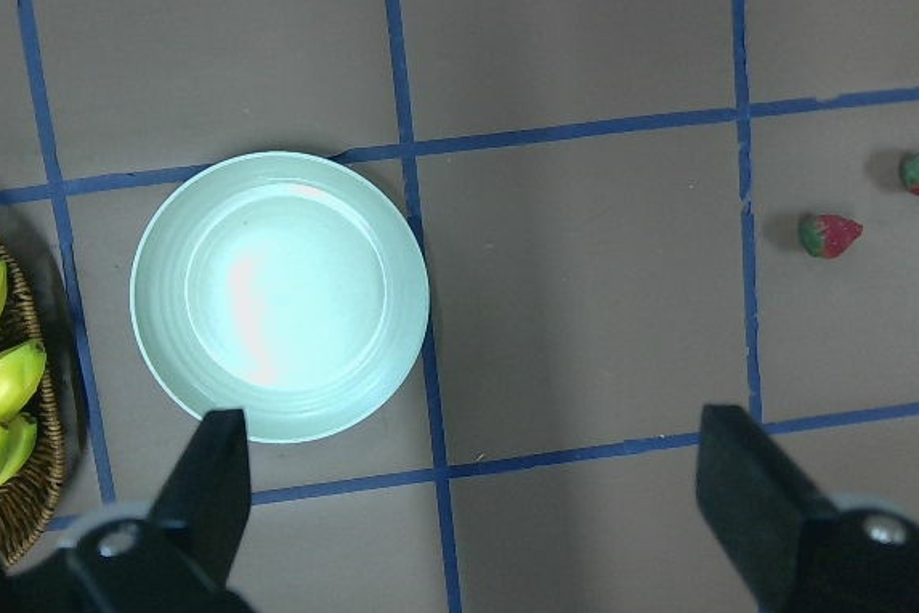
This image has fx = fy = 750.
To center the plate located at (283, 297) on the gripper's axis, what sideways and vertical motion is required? Left: 112 mm; down: 74 mm.
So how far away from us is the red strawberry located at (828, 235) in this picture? 515 mm.
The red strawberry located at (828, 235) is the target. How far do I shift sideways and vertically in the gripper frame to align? Right: 262 mm; down: 32 mm.
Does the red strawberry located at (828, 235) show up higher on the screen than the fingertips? Yes.
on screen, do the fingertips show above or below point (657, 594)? Above.
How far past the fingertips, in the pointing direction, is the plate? 346 mm.
